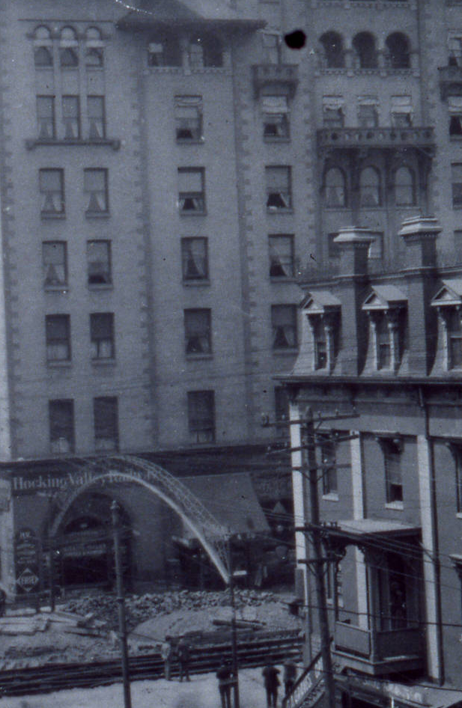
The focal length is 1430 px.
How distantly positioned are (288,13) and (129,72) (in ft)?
26.2

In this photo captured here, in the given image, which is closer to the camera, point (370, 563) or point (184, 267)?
point (370, 563)

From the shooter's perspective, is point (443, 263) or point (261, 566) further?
point (261, 566)

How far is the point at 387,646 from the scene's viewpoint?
34.3 m

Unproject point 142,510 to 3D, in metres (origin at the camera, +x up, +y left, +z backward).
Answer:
(-6.29, 3.57, -57.60)

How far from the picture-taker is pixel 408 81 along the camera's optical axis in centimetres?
6362

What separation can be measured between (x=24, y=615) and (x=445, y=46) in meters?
31.0

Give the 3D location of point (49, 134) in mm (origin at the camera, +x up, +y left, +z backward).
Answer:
(8857, 7295, -57220)

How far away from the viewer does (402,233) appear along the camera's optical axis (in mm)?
33468

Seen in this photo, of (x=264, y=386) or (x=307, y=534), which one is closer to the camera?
(x=307, y=534)

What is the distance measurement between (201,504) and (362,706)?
71.8 feet

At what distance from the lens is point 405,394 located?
34.8 metres

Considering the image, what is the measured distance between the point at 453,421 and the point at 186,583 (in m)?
26.7

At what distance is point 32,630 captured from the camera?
50091 millimetres

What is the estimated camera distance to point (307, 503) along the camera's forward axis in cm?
3832

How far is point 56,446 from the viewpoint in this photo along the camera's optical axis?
186 feet

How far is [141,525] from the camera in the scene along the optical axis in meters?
57.5

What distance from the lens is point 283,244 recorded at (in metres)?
61.4

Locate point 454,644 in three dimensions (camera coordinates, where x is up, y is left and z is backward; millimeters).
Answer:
(-6687, -5146, -33395)

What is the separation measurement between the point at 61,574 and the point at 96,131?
17.9 m

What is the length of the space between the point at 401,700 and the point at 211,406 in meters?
26.9
